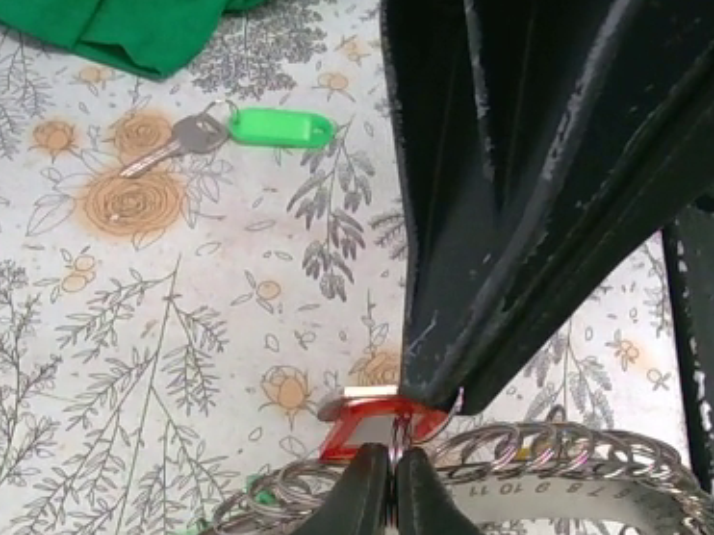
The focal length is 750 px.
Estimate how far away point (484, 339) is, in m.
0.12
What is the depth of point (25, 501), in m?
0.25
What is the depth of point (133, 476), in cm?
25.5
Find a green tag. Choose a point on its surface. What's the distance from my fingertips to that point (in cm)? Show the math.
Where the fingertips would meet: pixel (387, 459), depth ≈ 14.9 cm
Green tag: pixel (255, 126), depth ≈ 34.5 cm
Ahead = object depth − fingertip depth = 34.5 − 14.9 = 19.6 cm
Right of the fingertips ≈ -6.6 cm
Down from the fingertips ≈ -12.9 cm
Total distance = √(ahead² + right² + down²) = √(19.6² + (-6.6)² + (-12.9)²) = 24.4 cm
